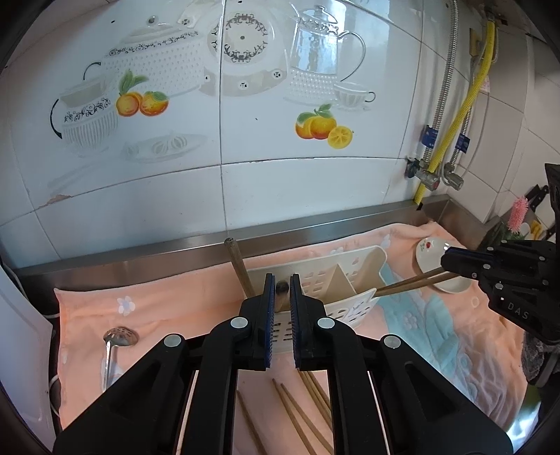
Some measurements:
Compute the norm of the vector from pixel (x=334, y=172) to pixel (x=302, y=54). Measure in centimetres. 19.3 cm
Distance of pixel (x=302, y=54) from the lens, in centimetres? 20.2 cm
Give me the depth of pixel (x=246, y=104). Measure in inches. 8.9 in
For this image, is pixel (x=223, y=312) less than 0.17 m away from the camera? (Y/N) N
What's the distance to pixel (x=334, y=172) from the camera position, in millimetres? 337 mm
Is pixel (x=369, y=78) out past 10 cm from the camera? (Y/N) Y
